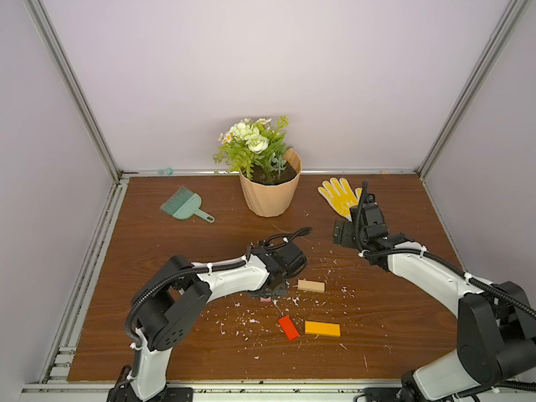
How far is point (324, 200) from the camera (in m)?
1.152
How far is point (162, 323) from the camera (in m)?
0.494
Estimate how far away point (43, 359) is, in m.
0.872
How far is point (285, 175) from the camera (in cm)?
105.7
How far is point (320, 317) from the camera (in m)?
0.887
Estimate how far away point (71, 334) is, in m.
0.887
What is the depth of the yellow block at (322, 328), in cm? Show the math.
Edge pixels: (304, 326), (340, 330)
Actual size ≈ 9.3 cm
Size in the image = √((340 - 304)² + (330 - 326)²) = 36 px
Focal length ≈ 320 px
Distance from the camera = focal length · actual size / size in the image = 320 · 9.3 / 36 = 82.7 cm
